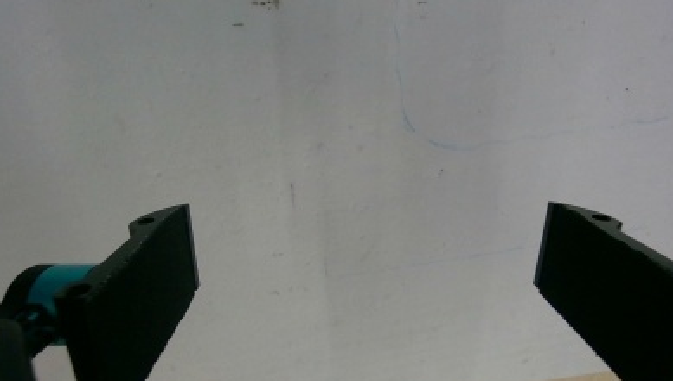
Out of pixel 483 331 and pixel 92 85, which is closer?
pixel 92 85

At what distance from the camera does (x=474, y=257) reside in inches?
9.34

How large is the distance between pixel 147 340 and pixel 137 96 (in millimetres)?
148

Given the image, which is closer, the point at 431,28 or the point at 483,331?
the point at 431,28

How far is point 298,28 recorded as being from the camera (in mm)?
181

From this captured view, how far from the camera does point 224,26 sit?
17.7 centimetres

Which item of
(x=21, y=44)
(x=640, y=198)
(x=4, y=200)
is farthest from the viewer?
(x=640, y=198)

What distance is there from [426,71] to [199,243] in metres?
0.156

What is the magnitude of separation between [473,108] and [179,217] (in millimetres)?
168

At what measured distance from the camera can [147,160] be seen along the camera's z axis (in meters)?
0.194

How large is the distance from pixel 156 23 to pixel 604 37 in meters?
0.224

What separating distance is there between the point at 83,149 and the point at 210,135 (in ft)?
0.213

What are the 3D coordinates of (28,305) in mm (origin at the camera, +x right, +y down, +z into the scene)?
(-55, 21, 65)

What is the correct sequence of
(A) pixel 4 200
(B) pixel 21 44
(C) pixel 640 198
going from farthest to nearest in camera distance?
(C) pixel 640 198
(A) pixel 4 200
(B) pixel 21 44

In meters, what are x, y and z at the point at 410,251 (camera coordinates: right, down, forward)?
(0.045, 0.038, 0.231)

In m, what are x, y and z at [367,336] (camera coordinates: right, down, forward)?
(0.021, 0.098, 0.250)

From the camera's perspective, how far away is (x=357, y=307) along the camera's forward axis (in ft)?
0.791

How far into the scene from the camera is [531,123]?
211 mm

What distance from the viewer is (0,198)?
0.630ft

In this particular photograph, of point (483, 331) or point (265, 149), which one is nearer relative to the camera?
point (265, 149)

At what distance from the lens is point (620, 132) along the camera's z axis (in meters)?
0.218

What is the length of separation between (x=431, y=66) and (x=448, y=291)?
0.140 meters

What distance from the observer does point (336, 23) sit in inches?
7.16
